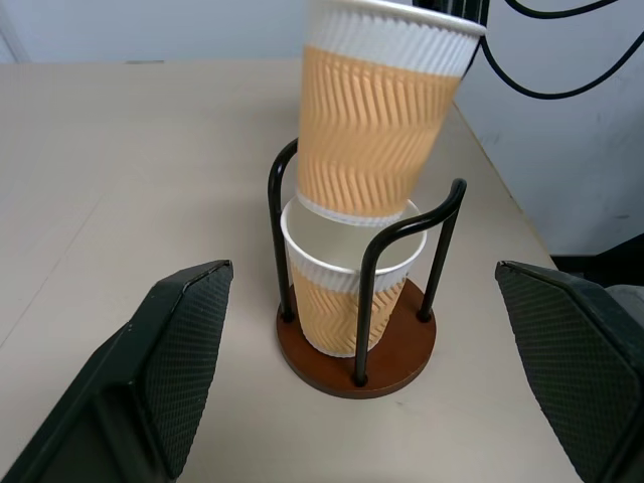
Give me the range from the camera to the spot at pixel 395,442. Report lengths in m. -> 0.217 m, roughly.
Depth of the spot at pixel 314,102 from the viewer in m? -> About 0.153 m.
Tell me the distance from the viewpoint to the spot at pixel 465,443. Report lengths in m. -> Close to 0.216 m.
